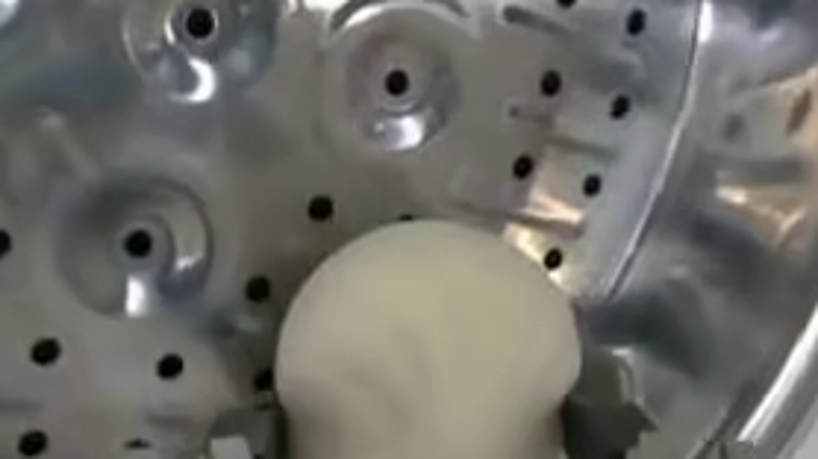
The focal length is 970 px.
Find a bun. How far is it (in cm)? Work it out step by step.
Pixel: (416, 369)
Edges: (275, 369), (581, 369)
Size in pixels = 581 - 275 = 306 px
Physical size: about 7.3 cm
Depth = focal length * physical size / size in pixels = 970 * 7.3 / 306 = 23.1 cm
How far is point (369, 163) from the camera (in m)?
0.235
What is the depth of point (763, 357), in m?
0.237
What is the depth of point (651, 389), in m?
0.255
